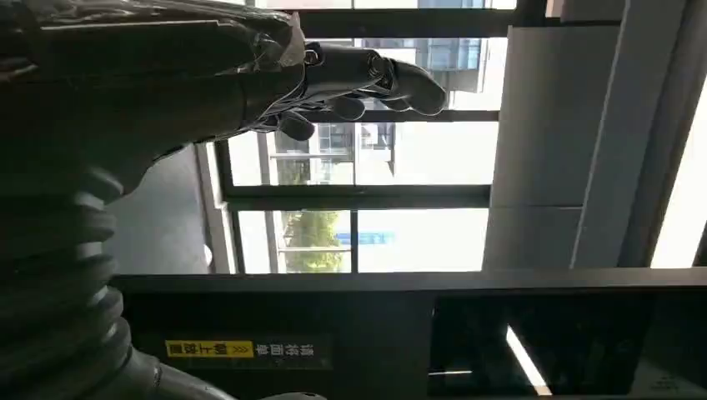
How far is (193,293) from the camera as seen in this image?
35.8 cm

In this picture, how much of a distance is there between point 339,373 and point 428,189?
2.25 m

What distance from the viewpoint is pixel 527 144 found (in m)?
2.09

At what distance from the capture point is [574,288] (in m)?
0.35

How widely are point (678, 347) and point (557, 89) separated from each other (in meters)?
1.95

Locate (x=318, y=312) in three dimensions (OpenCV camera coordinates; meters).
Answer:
(-0.039, 0.111, 0.358)

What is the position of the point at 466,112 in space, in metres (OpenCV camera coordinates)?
(0.712, -0.590, 2.346)

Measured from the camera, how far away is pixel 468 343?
1.195 feet

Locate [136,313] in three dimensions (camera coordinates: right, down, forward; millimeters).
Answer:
(-230, 116, 366)

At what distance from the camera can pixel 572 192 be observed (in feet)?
7.03

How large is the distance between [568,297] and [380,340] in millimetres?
191

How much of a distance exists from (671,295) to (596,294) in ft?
0.25

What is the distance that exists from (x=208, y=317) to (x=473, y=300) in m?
0.27

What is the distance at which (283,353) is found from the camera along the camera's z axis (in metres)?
0.37

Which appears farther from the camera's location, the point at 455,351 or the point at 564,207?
the point at 564,207

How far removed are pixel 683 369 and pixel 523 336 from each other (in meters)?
0.18

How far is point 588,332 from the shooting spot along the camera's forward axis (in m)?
0.36

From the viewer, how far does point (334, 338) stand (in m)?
0.37

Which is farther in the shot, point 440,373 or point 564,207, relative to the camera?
point 564,207

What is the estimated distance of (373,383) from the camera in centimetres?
38.2

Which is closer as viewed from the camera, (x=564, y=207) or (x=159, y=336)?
(x=159, y=336)
